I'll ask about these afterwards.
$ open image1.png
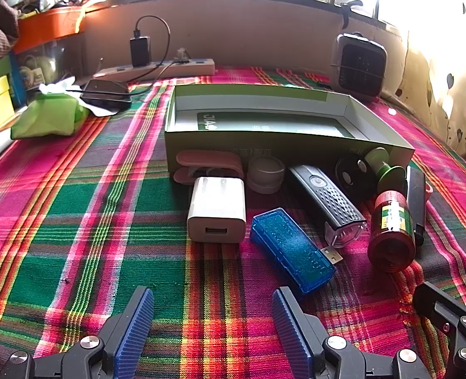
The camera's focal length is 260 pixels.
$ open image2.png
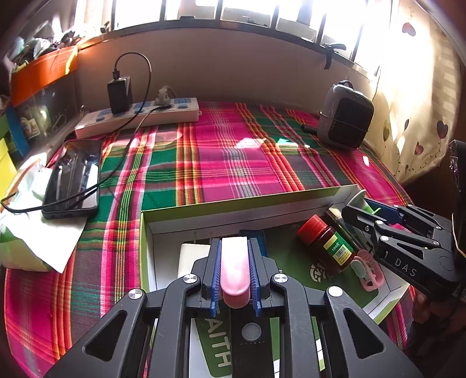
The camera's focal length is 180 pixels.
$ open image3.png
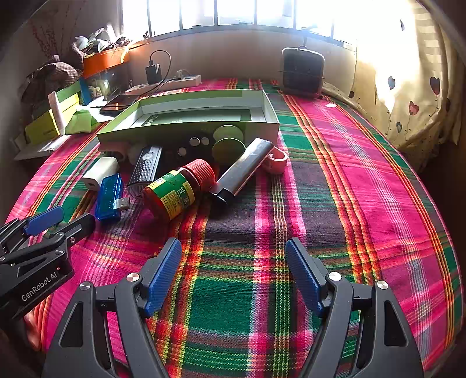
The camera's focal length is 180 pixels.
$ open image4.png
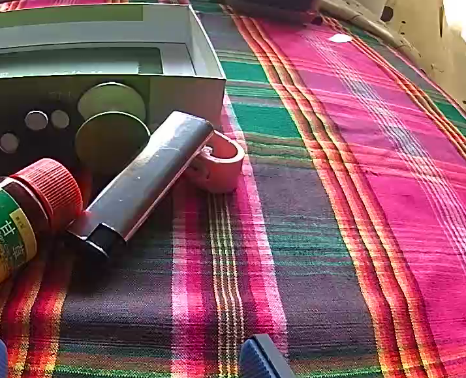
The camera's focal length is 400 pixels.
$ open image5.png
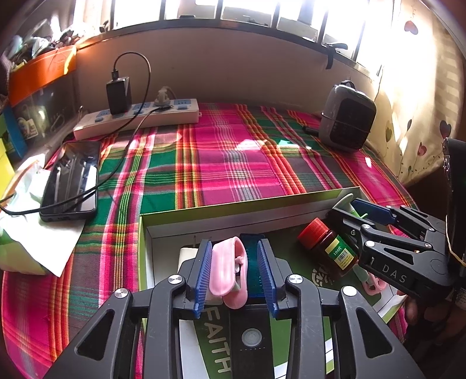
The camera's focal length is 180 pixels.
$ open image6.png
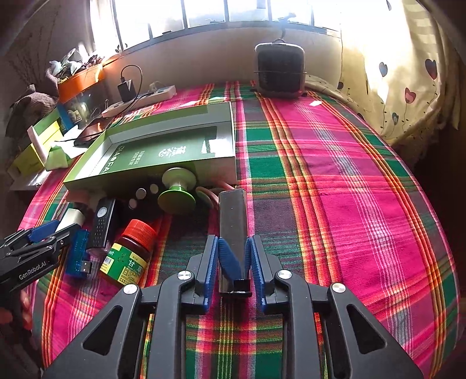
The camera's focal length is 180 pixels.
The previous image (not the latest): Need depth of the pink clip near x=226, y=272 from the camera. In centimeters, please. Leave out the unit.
10.5
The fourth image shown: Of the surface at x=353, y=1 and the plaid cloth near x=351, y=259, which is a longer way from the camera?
surface at x=353, y=1
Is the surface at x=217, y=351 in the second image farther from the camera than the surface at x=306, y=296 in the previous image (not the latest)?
Yep
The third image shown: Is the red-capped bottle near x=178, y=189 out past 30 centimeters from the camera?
Nope
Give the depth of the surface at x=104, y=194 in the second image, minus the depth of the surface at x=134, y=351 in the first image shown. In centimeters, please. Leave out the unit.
10.0
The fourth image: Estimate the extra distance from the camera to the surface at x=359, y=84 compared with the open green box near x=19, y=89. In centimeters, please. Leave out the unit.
16.0
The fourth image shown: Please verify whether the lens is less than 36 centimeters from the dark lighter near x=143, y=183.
Yep
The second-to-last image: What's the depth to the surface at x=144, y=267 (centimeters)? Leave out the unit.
10.6
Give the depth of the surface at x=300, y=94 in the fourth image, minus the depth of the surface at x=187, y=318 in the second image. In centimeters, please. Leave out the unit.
22.7
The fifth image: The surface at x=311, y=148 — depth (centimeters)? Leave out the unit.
31.0
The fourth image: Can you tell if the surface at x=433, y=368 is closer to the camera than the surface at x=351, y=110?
Yep
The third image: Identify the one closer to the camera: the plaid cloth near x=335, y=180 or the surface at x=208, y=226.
surface at x=208, y=226
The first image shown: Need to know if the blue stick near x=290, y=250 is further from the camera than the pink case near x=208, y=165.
Nope
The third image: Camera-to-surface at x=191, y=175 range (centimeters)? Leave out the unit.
13.5
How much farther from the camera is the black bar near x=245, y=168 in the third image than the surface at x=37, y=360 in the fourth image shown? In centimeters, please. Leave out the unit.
4.8
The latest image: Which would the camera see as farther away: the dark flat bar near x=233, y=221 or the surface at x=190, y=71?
surface at x=190, y=71
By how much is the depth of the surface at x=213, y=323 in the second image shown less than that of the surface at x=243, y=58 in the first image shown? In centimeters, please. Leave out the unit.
50.3
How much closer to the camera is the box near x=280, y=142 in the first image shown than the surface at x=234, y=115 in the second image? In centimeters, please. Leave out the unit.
15.5
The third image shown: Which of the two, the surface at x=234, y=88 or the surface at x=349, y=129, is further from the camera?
surface at x=234, y=88
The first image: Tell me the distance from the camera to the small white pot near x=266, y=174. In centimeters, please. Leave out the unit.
18.1
